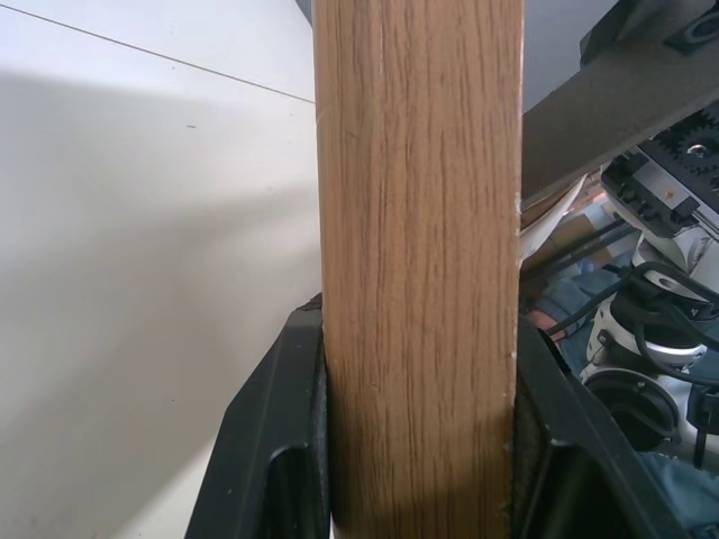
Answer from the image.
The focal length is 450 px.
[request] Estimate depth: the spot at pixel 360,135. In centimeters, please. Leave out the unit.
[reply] 6.7
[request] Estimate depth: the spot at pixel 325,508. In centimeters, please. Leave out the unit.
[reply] 6.5
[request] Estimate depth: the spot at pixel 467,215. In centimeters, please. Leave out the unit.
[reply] 6.7
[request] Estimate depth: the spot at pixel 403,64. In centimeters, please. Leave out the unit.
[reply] 6.6
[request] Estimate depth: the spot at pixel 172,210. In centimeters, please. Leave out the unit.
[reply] 21.6
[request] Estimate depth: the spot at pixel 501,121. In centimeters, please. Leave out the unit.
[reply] 6.7
